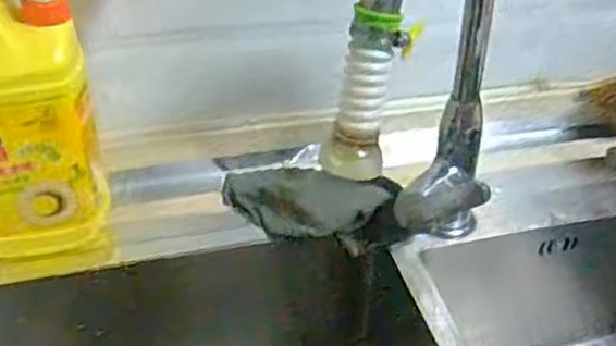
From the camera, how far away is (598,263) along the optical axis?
866 millimetres

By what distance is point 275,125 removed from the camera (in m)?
0.807

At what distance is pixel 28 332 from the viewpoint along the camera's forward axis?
0.747 metres

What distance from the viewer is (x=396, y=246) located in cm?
67.8

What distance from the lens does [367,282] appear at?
681 millimetres

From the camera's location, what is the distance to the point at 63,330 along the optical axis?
75.3 centimetres

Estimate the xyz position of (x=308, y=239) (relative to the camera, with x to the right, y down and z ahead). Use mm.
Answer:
(2, 63, 702)

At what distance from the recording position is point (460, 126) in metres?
0.660

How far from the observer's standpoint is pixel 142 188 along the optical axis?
2.587ft

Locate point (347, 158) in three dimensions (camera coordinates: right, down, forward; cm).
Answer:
(2.6, -0.9, 46.8)

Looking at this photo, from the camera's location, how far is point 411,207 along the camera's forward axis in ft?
2.138
